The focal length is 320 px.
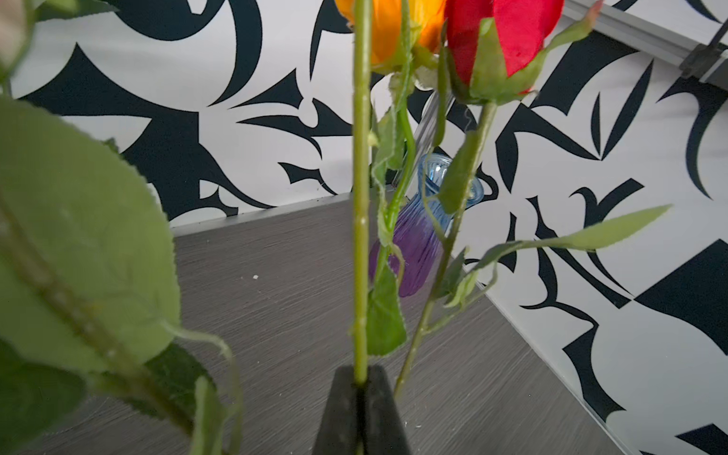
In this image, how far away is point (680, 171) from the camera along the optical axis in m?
0.445

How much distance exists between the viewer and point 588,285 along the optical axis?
1.853ft

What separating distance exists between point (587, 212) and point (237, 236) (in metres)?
0.591

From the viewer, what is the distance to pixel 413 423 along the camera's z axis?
435mm

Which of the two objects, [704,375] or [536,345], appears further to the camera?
[536,345]

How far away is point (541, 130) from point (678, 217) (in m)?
0.225

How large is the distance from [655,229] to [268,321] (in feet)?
1.899

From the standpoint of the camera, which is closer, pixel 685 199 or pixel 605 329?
pixel 685 199

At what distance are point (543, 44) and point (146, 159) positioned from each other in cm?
47.7

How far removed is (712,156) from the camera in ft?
1.376

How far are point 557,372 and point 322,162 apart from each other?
0.598 meters

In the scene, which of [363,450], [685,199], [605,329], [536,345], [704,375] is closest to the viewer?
[363,450]

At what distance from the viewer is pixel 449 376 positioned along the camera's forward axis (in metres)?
0.499

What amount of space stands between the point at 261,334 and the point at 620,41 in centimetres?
63.0

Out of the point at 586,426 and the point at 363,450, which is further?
the point at 586,426

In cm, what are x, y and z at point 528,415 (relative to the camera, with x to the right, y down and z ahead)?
(24.8, 26.3, 50.1)

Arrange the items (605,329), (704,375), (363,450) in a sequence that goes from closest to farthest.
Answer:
(363,450) → (704,375) → (605,329)

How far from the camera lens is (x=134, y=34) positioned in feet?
1.077

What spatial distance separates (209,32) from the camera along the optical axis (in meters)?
0.368

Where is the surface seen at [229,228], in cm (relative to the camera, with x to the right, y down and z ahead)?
(-23.0, 0.1, 53.8)

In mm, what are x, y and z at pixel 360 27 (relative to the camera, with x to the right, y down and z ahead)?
(-1, -41, 66)

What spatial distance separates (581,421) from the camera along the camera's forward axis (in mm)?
527

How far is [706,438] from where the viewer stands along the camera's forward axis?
1.618 feet
